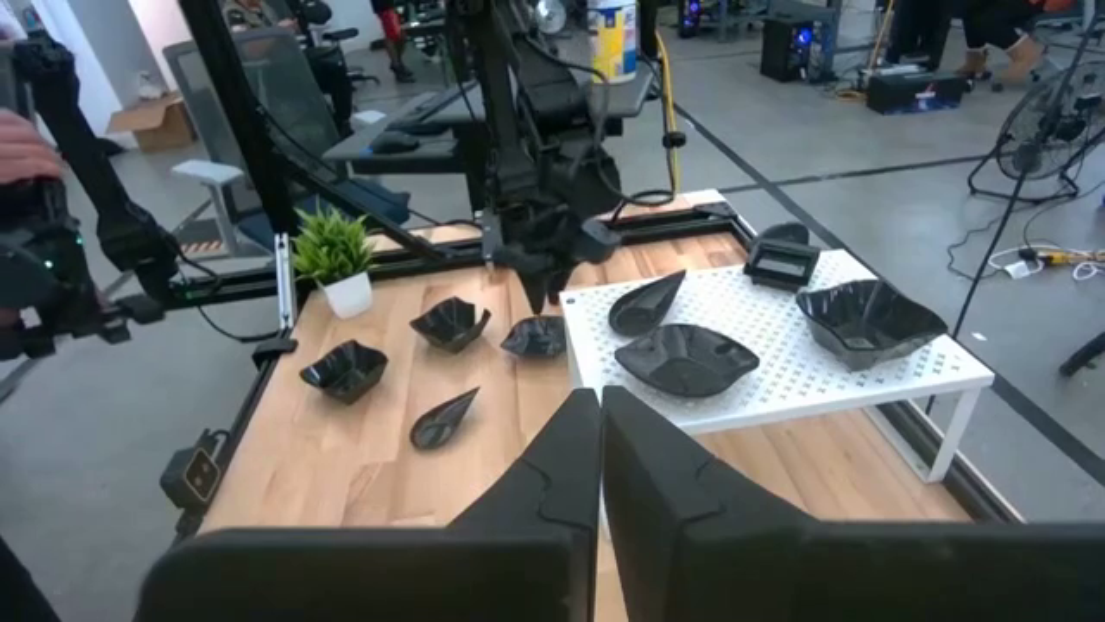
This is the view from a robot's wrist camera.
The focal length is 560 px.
The span of the small green plant from edge to edge is 103 mm.
In camera coordinates, the small green plant has a depth of 786 mm.
From the viewpoint of this photo, the white perforated board is 446 mm away.
